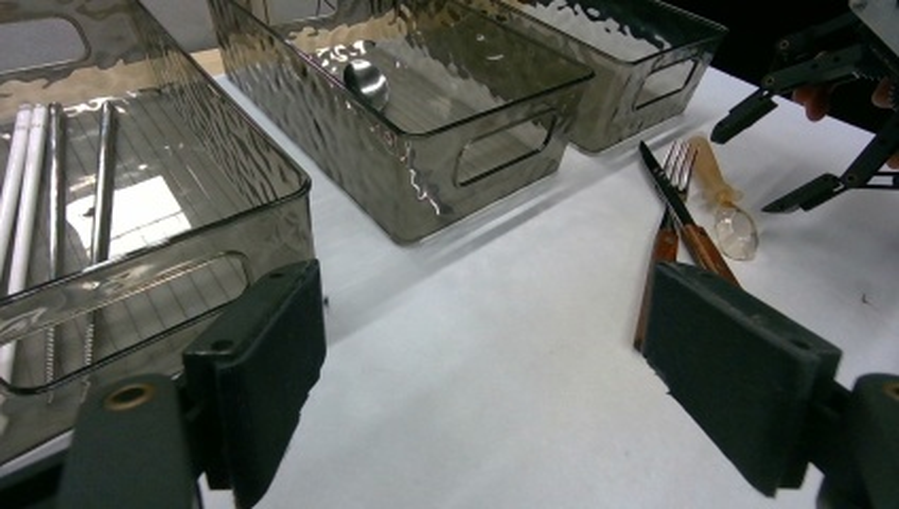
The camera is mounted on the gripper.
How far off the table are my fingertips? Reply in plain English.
The tips are 11.1 centimeters up.
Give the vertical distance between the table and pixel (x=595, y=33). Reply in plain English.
It's 3.1 centimeters up.
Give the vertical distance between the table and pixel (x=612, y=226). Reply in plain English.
It's 0.0 centimeters up.
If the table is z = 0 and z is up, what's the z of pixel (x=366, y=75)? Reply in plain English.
Its height is 2.7 centimeters.
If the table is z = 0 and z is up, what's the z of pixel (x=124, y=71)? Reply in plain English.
Its height is 2.1 centimeters.
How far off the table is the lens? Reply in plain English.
The camera is at 19.6 centimeters.
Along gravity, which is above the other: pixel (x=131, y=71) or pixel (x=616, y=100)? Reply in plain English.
Pixel (x=616, y=100) is higher.
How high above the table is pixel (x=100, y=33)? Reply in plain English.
It's 5.0 centimeters up.
